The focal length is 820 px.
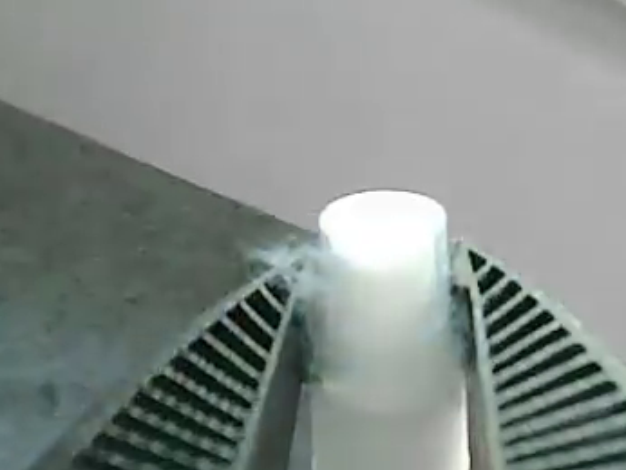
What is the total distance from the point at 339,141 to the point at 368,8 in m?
0.09

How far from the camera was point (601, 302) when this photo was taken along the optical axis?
553 mm

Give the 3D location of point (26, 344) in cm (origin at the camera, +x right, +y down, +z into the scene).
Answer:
(-14.1, 5.3, 42.2)

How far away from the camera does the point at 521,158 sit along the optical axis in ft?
1.64

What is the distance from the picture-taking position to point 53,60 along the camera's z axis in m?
0.51

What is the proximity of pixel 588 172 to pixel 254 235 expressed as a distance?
0.22 metres

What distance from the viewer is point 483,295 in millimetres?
118

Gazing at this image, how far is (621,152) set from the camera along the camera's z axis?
48.6cm

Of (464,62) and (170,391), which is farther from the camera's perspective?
(464,62)

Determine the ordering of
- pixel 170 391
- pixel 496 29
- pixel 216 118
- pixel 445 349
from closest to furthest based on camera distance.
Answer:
1. pixel 170 391
2. pixel 445 349
3. pixel 496 29
4. pixel 216 118

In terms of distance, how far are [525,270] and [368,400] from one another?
441mm

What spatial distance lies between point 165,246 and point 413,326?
1.307 ft

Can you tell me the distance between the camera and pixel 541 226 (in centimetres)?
52.6

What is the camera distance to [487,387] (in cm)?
10.0

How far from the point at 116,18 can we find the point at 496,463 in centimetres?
44.5

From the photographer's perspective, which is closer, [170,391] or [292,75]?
[170,391]

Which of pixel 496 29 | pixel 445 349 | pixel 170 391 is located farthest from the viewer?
pixel 496 29

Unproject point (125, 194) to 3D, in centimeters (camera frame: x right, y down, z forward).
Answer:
(-11.9, -2.6, 52.8)

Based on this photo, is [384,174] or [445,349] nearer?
[445,349]

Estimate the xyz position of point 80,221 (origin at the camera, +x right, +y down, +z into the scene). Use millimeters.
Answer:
(-138, -9, 497)

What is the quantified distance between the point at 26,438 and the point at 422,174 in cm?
26.9

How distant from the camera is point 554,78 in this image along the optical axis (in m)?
0.47

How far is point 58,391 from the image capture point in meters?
0.41
